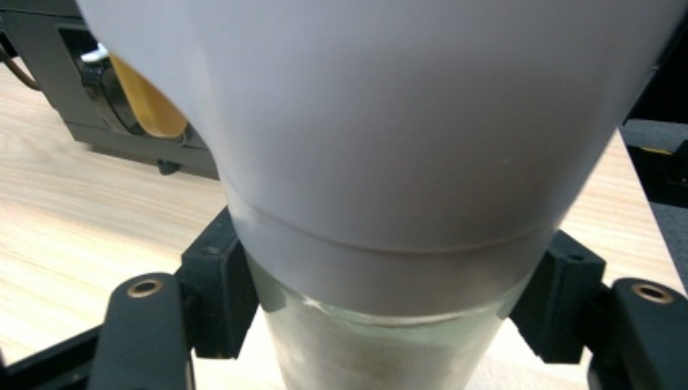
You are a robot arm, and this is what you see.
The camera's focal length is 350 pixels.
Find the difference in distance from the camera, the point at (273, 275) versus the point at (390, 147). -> about 26 mm
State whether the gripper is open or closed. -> Closed around an object.
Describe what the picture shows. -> A black two-jawed gripper is around an object with a smooth grey upper part and a clear lower part, above a light wood-grain surface with a black device in the background.
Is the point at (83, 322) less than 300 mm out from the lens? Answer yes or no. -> yes
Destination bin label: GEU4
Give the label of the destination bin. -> GEU4
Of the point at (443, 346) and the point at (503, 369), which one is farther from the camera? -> the point at (503, 369)
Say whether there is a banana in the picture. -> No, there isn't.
